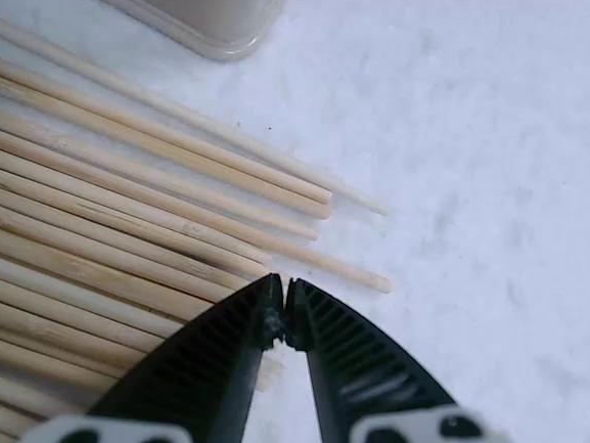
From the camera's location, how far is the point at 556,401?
0.19 meters

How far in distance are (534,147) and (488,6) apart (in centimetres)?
7.7

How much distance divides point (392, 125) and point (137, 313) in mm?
128

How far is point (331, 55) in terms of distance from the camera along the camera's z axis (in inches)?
7.93

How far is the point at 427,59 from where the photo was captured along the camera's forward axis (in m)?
0.22

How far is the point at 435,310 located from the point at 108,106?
0.14m

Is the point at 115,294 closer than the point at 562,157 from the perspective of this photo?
Yes

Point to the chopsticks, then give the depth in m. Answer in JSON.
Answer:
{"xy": [132, 233], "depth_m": 0.160}

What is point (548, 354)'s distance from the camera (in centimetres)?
19.4

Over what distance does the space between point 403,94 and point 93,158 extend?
131 millimetres

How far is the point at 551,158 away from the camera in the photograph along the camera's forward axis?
0.22 m

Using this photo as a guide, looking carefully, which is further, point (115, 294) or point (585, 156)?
point (585, 156)

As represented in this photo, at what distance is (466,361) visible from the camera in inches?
7.22

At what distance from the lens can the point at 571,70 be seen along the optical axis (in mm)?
238

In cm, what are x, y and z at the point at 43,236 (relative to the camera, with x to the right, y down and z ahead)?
(-8.1, 0.5, 15.2)

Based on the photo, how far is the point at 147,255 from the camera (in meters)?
0.16

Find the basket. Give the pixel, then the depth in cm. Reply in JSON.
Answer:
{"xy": [203, 11], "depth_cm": 16.7}

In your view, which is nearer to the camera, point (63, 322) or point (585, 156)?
point (63, 322)

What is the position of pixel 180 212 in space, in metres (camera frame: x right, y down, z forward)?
(-0.041, -0.003, 0.166)
